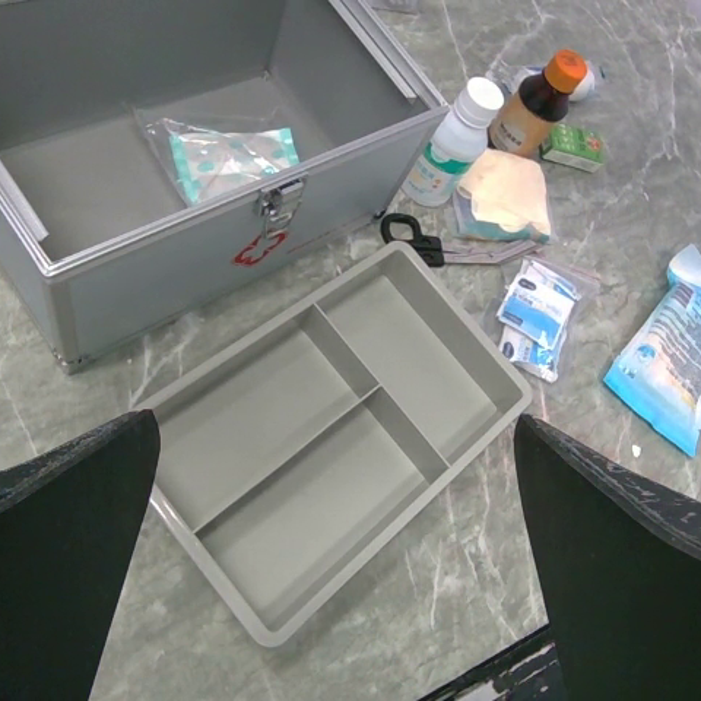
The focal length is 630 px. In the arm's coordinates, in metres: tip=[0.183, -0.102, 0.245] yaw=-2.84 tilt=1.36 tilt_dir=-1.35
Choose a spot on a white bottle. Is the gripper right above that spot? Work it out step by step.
White bottle: pixel (457, 142)
Where the gripper would land: (215, 552)
Offset right in the picture ≈ 0.134 m
Offset up in the picture ≈ 0.281 m
Picture right, in the arm's axes = (cos(yaw), sin(yaw)) = (cos(-2.84), sin(-2.84)) = (-0.955, -0.297)
Picture up, in the arm's axes = (-sin(yaw), cos(yaw)) = (0.297, -0.955)
Move = offset right × picture right + offset up × picture up = 0.134 × (-0.955, -0.297) + 0.281 × (0.297, -0.955) = (-0.045, -0.308) m
Goal = tip + move = (0.183, -0.102) + (-0.045, -0.308) = (0.138, -0.410) m
Distance to move = √((-0.045)² + (-0.308)²) = 0.311 m
Lined up (within 0.02 m)? 0.311 ≥ 0.02, so no
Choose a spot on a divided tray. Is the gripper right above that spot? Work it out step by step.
Divided tray: pixel (327, 422)
Where the gripper would land: (215, 552)
Offset right in the picture ≈ 0.065 m
Offset up in the picture ≈ 0.088 m
Picture right, in the arm's axes = (cos(yaw), sin(yaw)) = (cos(-2.84), sin(-2.84)) = (-0.955, -0.297)
Picture up, in the arm's axes = (-sin(yaw), cos(yaw)) = (0.297, -0.955)
Move = offset right × picture right + offset up × picture up = 0.065 × (-0.955, -0.297) + 0.088 × (0.297, -0.955) = (-0.036, -0.103) m
Goal = tip + move = (0.183, -0.102) + (-0.036, -0.103) = (0.147, -0.205) m
Distance to move = √((-0.036)² + (-0.103)²) = 0.109 m
Lined up (within 0.02 m)? 0.109 ≥ 0.02, so no
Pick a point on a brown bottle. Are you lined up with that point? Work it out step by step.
Brown bottle: pixel (535, 108)
Where the gripper would land: (215, 552)
Offset right in the picture ≈ 0.207 m
Offset up in the picture ≈ 0.343 m
Picture right, in the arm's axes = (cos(yaw), sin(yaw)) = (cos(-2.84), sin(-2.84)) = (-0.955, -0.297)
Picture up, in the arm's axes = (-sin(yaw), cos(yaw)) = (0.297, -0.955)
Move = offset right × picture right + offset up × picture up = 0.207 × (-0.955, -0.297) + 0.343 × (0.297, -0.955) = (-0.096, -0.389) m
Goal = tip + move = (0.183, -0.102) + (-0.096, -0.389) = (0.087, -0.491) m
Distance to move = √((-0.096)² + (-0.389)²) = 0.401 m
Lined up (within 0.02 m)? 0.401 ≥ 0.02, so no
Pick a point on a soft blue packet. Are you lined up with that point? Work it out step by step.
Soft blue packet: pixel (663, 378)
Where the gripper would land: (215, 552)
Offset right in the picture ≈ 0.339 m
Offset up in the picture ≈ 0.154 m
Picture right, in the arm's axes = (cos(yaw), sin(yaw)) = (cos(-2.84), sin(-2.84)) = (-0.955, -0.297)
Picture up, in the arm's axes = (-sin(yaw), cos(yaw)) = (0.297, -0.955)
Move = offset right × picture right + offset up × picture up = 0.339 × (-0.955, -0.297) + 0.154 × (0.297, -0.955) = (-0.278, -0.248) m
Goal = tip + move = (0.183, -0.102) + (-0.278, -0.248) = (-0.095, -0.350) m
Distance to move = √((-0.278)² + (-0.248)²) = 0.373 m
Lined up (within 0.02 m)? 0.373 ≥ 0.02, so no
